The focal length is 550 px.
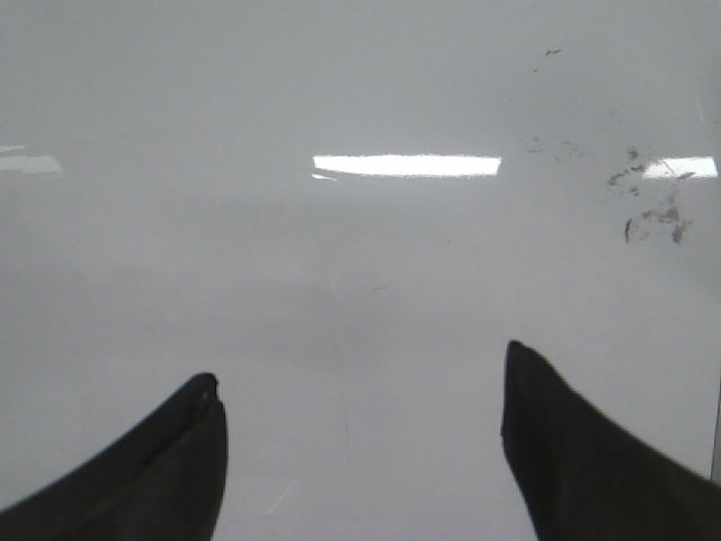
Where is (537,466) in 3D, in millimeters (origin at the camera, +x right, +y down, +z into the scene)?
(32, 37, 98)

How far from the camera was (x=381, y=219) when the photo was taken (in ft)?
1.14

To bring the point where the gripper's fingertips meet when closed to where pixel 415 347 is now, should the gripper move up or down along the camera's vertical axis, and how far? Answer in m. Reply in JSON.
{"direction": "down", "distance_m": 0.026}

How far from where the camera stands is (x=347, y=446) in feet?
1.19

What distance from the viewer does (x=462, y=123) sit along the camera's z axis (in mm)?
342

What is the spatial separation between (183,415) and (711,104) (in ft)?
1.21

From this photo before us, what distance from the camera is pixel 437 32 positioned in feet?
1.10

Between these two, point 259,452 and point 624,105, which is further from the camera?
point 259,452

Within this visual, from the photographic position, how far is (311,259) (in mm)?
350

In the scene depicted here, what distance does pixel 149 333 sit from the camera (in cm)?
35.8

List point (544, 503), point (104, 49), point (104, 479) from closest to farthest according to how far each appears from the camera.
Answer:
point (104, 479) < point (544, 503) < point (104, 49)

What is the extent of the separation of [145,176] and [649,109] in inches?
12.29

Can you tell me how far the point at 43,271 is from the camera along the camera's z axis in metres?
0.36

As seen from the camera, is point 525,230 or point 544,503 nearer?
point 544,503

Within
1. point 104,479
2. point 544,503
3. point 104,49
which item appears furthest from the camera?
point 104,49

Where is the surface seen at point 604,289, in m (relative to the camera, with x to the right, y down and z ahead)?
(0.156, 0.020, 0.352)

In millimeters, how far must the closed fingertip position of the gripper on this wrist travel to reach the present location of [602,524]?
51

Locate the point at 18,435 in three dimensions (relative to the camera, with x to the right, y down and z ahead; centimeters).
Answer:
(-22.5, 11.8, 37.2)

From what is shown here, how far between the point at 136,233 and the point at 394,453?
217 mm

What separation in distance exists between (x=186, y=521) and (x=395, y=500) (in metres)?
0.30

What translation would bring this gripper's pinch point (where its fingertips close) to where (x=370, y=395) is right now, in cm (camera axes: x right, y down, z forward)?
(0.6, 5.7, 24.2)

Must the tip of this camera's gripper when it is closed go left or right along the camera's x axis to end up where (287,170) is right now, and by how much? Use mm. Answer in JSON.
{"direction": "left", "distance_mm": 46}

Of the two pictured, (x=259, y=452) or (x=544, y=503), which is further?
(x=259, y=452)

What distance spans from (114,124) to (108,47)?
45 millimetres

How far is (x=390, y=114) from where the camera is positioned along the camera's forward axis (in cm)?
34.1

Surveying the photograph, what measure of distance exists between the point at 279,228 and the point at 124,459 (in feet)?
0.89

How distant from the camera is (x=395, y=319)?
35.4cm
